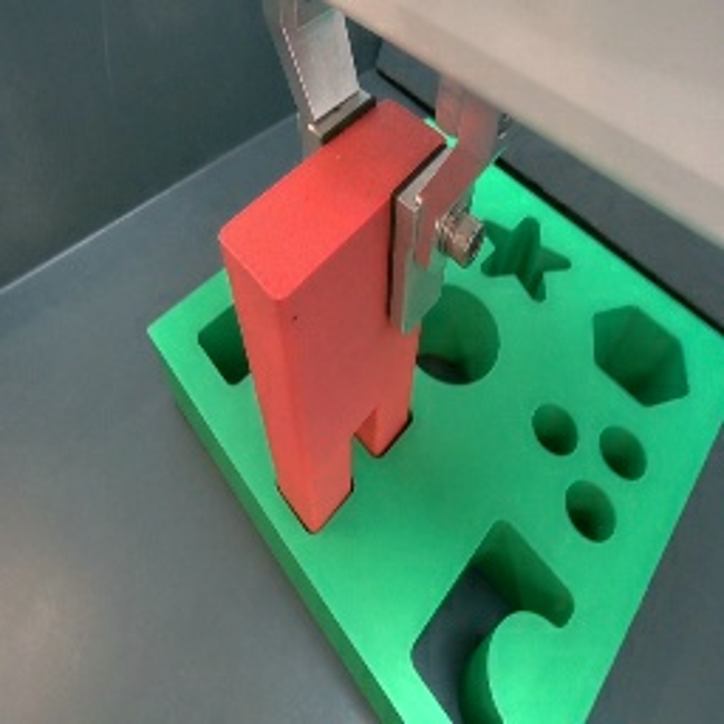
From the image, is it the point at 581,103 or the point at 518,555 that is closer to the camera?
the point at 581,103

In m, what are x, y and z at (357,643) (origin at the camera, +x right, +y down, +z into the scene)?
(0.001, 0.079, 0.165)

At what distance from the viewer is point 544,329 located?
0.238 m

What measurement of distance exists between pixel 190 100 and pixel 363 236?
0.301m

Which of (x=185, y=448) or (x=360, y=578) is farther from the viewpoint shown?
(x=185, y=448)

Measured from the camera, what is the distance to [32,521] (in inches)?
9.05

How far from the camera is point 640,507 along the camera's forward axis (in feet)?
0.634

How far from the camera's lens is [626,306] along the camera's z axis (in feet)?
0.815

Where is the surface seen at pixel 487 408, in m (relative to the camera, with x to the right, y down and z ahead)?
(0.065, 0.017, 0.213)

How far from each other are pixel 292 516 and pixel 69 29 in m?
0.279

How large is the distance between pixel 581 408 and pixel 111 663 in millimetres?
240

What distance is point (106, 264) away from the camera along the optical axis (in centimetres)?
31.8

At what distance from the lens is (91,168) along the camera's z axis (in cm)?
31.6

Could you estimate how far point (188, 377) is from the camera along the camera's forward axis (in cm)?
21.5

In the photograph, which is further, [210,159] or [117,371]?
[210,159]

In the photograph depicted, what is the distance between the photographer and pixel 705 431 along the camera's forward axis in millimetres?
213

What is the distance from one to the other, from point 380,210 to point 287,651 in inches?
6.58

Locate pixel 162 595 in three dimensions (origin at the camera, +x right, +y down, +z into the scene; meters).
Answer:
(-0.094, 0.086, 0.216)

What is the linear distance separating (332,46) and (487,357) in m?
0.167

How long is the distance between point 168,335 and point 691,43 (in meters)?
0.220

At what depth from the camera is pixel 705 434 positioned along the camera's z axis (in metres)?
0.212

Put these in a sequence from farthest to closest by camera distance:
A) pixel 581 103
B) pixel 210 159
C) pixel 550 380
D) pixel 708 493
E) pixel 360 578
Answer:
pixel 210 159
pixel 708 493
pixel 550 380
pixel 360 578
pixel 581 103

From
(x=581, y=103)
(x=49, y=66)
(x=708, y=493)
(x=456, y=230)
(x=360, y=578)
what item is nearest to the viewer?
(x=581, y=103)
